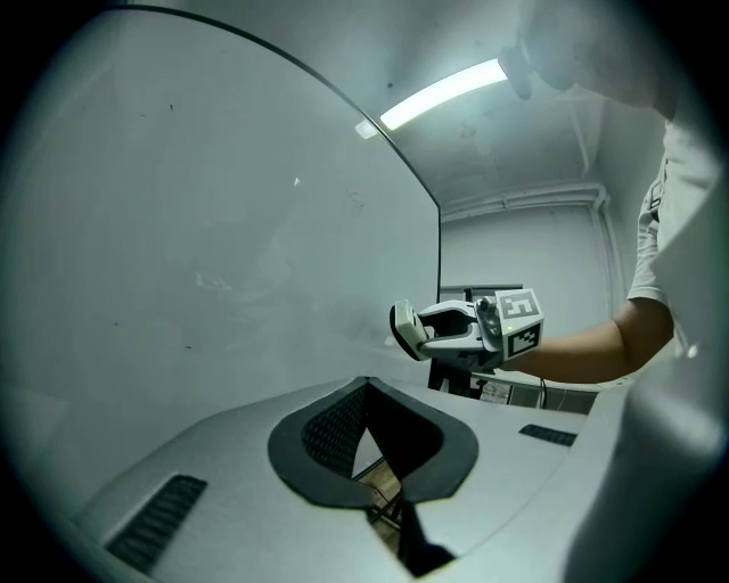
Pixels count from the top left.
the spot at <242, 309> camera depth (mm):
170
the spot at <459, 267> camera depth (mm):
2404
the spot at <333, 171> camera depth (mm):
262
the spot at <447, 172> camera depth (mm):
1829
